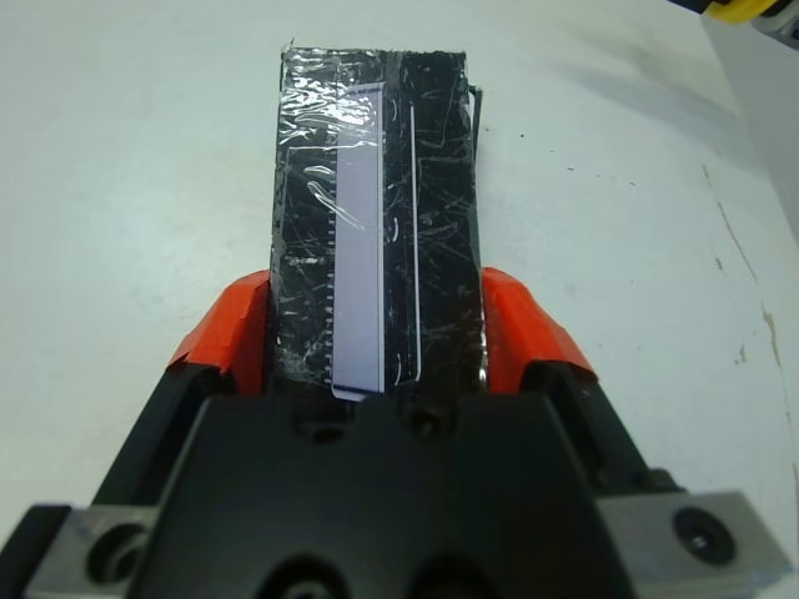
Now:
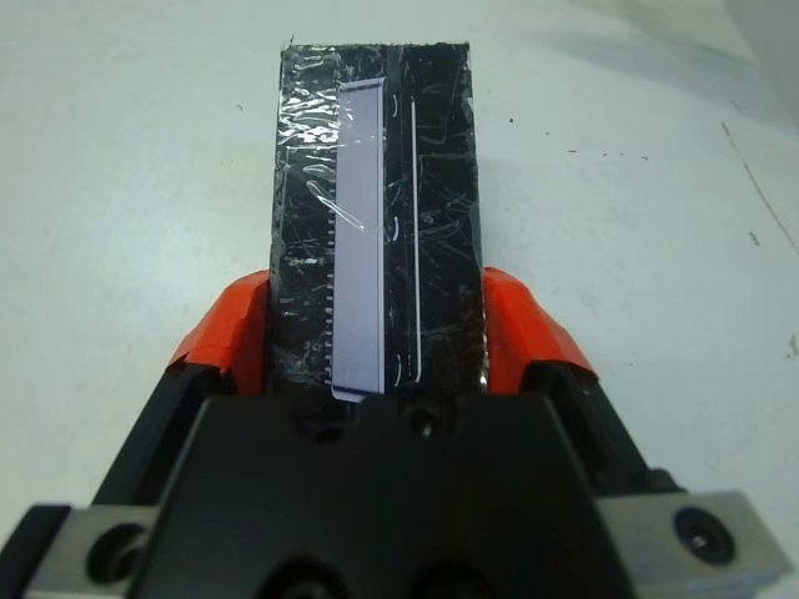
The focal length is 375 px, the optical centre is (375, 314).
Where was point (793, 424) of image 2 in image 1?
[736, 417]
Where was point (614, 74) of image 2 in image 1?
[614, 113]
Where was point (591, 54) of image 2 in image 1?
[596, 94]
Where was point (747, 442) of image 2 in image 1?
[692, 423]
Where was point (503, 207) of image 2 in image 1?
[505, 205]
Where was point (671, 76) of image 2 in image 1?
[663, 122]
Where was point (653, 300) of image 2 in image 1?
[623, 297]
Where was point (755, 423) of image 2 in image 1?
[701, 410]
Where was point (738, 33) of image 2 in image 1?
[730, 93]
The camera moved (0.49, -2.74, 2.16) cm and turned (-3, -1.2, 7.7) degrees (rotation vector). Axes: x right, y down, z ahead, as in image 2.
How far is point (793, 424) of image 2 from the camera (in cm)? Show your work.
Match in image 1: (736, 417)
Lens distortion: too large to triangulate
Estimated depth ≈ 13.9 cm
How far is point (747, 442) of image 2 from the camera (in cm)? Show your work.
Match in image 1: (692, 423)
Lens distortion: too large to triangulate
Estimated depth ≈ 13.4 cm
